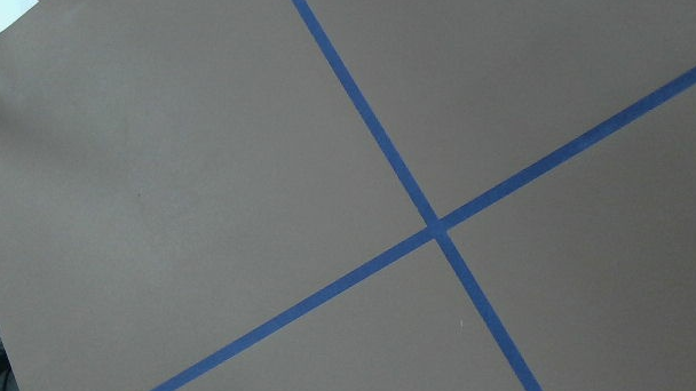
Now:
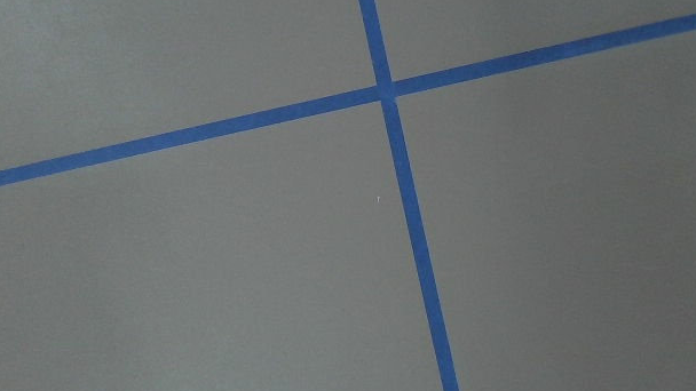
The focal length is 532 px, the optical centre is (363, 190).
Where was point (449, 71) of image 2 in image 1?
[484, 195]
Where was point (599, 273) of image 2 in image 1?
[695, 335]
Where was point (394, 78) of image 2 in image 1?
[439, 216]
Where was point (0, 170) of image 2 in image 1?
[156, 387]
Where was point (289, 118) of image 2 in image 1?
[364, 276]
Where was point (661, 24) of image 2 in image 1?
[657, 93]
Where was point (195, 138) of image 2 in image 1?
[295, 316]
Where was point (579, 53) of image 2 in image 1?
[593, 142]
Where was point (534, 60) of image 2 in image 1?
[554, 161]
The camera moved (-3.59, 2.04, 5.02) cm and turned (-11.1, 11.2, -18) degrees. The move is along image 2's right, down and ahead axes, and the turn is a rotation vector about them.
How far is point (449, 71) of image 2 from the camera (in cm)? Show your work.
Match in image 1: (484, 195)
Lens distortion: small
With the camera's turn undone = (484, 195) rotated by (11.1, -11.2, 18) degrees = (389, 114)
Disparity in x = 389 − 449 = -60 px
Pixels from centre = 389 − 363 = 26 px
Depth = (focal length × move right − pixels from centre × move ahead) / disparity = (532 × (-3.59) − 26 × 5.02) / (-60) = (-1909.88 − 130.52) / (-60) = -2040.4 / (-60) = 34.0 cm
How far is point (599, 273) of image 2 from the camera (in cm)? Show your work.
Match in image 1: (695, 335)
Lens distortion: small
With the camera's turn undone = (695, 335) rotated by (11.1, -11.2, 18) degrees = (518, 290)
Disparity in x = 518 − 599 = -81 px
Pixels from centre = 518 − 363 = 155 px
Depth = (focal length × move right − pixels from centre × move ahead) / disparity = (532 × (-3.59) − 155 × 5.02) / (-81) = (-1909.88 − 778.1) / (-81) = -2687.98 / (-81) = 33.2 cm
